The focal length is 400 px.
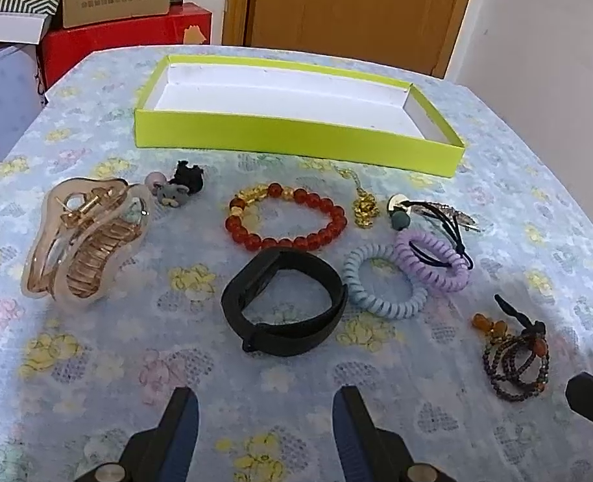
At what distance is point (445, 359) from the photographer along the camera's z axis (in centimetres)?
19.7

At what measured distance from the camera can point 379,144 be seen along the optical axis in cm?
31.7

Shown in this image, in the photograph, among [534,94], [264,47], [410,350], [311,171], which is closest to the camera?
[410,350]

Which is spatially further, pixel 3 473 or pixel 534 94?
pixel 534 94

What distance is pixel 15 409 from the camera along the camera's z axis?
13.3 cm

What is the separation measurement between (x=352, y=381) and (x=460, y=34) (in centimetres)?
160.3

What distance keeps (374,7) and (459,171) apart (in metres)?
1.045

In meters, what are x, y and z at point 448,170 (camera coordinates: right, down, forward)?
(0.137, -0.066, 0.340)

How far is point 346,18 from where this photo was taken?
112.2 centimetres

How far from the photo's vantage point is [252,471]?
0.138 metres

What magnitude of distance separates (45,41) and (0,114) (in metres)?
0.183

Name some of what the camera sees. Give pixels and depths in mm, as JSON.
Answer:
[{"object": "green tray", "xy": [302, 134], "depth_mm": 307}]

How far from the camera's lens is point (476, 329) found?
218 millimetres

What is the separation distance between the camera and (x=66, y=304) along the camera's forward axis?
0.161 m

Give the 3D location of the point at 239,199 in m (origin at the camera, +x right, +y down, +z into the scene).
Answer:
(-0.036, -0.027, 0.253)

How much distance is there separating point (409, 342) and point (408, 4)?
4.423 feet

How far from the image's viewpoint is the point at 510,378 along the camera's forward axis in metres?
0.192

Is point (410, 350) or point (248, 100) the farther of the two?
point (248, 100)
